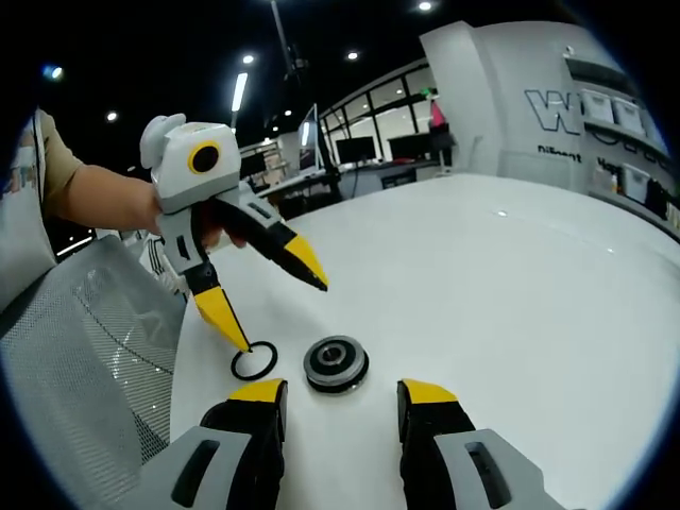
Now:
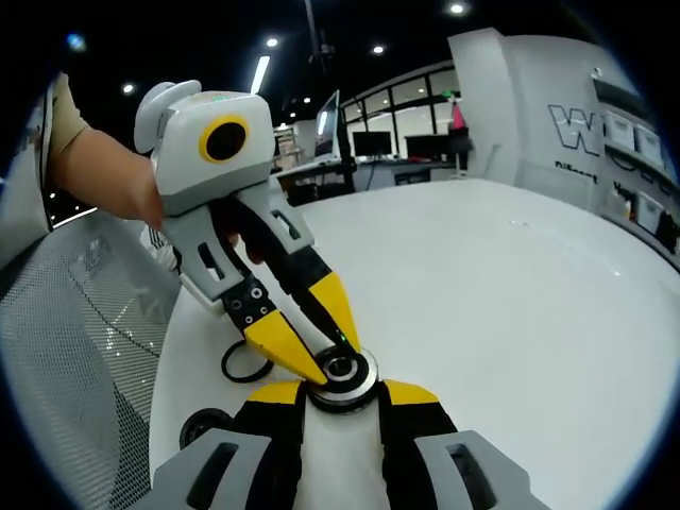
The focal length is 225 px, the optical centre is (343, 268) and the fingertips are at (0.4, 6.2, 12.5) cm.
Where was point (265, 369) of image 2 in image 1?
[269, 366]
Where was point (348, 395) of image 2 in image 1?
[339, 376]
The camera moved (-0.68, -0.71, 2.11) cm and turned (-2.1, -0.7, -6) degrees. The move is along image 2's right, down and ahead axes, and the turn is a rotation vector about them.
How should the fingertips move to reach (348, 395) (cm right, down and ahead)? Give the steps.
Match in image 1: (339, 376)
Lens distortion: too large to triangulate
Depth by eye ≈ 10.4 cm
Right of the camera ≈ 0.3 cm
Down from the camera ≈ 6.6 cm
From the fingertips = (right, down, depth) - fingertips = (0.3, 6.6, 10.4) - (0.4, 6.2, 12.5) = (-0.1, 0.4, -2.1) cm
Is that point where the fingertips would close? yes
